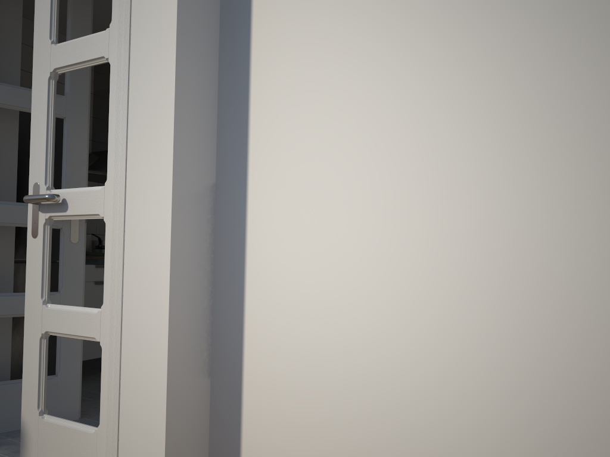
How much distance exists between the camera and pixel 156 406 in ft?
5.39

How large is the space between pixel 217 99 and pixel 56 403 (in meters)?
1.82

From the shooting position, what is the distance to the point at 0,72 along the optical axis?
104 inches

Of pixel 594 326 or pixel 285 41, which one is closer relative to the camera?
pixel 594 326

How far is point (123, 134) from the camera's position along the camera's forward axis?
5.74 feet

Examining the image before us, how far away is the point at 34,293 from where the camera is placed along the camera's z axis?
205cm

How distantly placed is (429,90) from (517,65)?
23 centimetres

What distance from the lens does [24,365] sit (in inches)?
81.4

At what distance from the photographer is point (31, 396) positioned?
2039 millimetres

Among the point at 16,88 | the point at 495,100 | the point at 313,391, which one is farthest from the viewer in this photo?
the point at 16,88

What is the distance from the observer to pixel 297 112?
167cm

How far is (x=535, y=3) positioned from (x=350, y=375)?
111 centimetres

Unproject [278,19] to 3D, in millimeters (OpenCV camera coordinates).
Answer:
(-86, -744, 1712)

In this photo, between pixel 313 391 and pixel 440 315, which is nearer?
pixel 440 315

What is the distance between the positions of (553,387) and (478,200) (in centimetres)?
50

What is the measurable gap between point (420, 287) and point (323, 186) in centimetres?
43

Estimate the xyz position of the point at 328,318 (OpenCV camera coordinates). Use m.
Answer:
(0.07, 0.21, 1.59)

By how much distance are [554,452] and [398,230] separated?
68 centimetres

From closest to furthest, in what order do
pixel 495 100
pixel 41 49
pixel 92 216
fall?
pixel 495 100
pixel 92 216
pixel 41 49

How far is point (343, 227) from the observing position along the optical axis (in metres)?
1.58

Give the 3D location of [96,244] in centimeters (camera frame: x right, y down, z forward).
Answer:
(-160, -3, 406)

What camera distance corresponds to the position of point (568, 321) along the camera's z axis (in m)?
1.27
